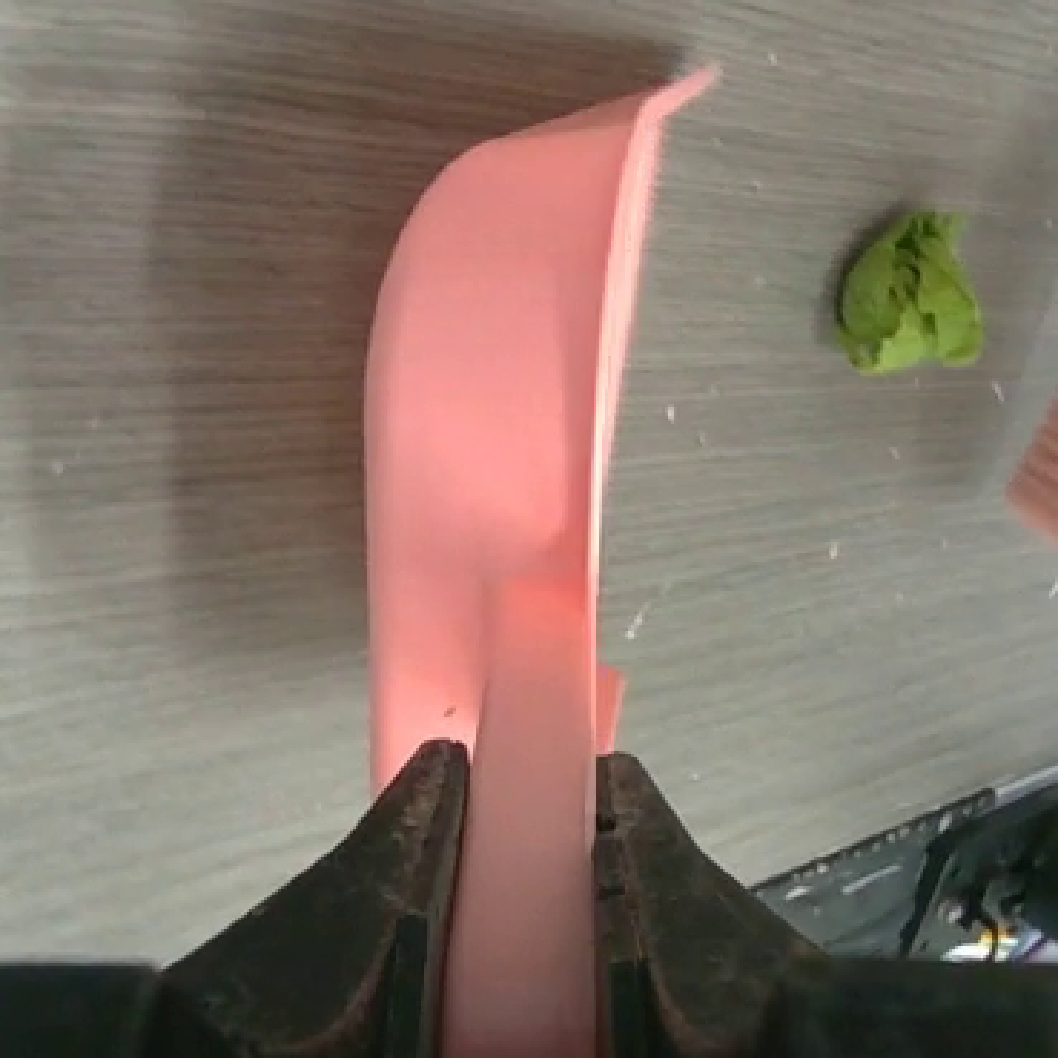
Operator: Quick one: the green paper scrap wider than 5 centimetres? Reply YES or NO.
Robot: NO
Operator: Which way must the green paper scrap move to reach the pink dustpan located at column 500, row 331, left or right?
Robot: left
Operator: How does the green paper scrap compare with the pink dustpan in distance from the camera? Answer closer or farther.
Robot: farther
